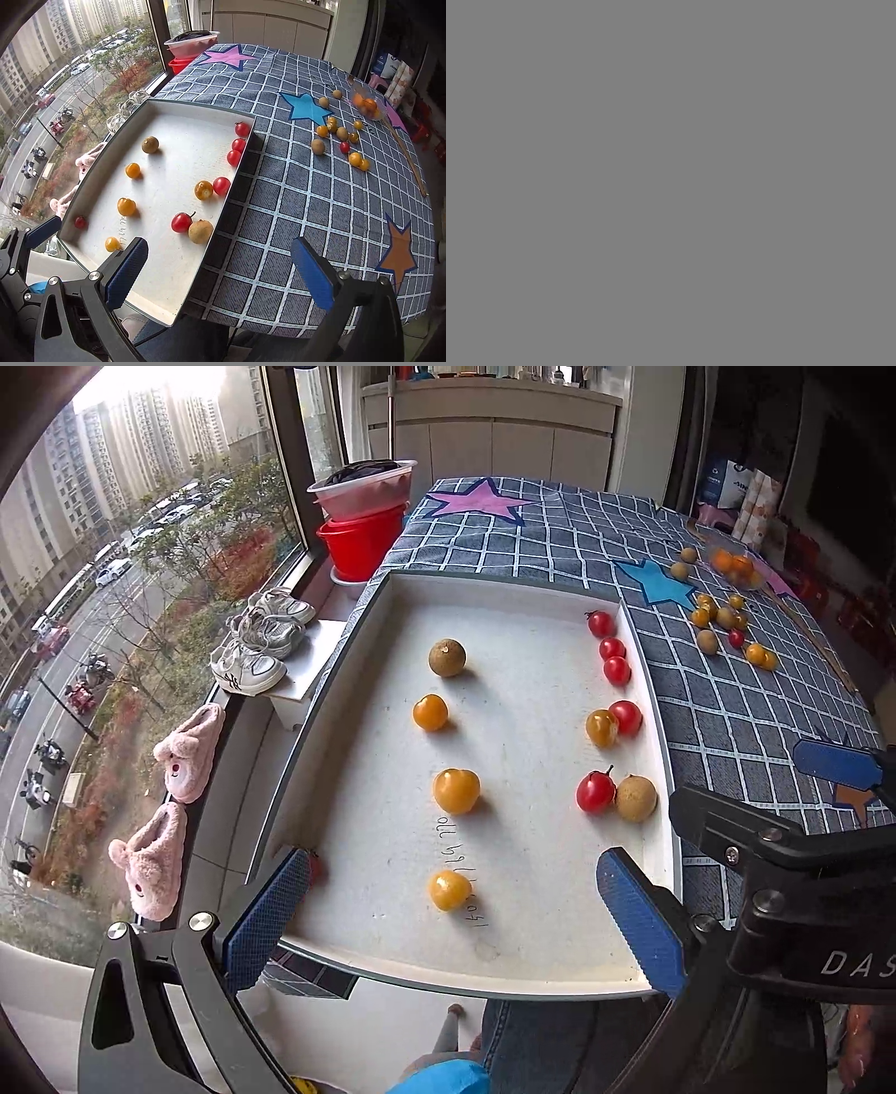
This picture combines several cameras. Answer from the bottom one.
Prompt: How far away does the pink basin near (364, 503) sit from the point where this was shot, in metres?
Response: around 0.877 m

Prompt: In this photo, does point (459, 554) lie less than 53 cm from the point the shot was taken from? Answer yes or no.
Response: yes

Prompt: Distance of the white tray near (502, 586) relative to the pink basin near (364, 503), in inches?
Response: around 37.2 in

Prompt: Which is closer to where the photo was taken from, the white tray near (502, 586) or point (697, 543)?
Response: the white tray near (502, 586)

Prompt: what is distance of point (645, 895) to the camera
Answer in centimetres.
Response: around 7.6 cm

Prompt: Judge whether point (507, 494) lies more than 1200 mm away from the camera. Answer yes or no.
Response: no

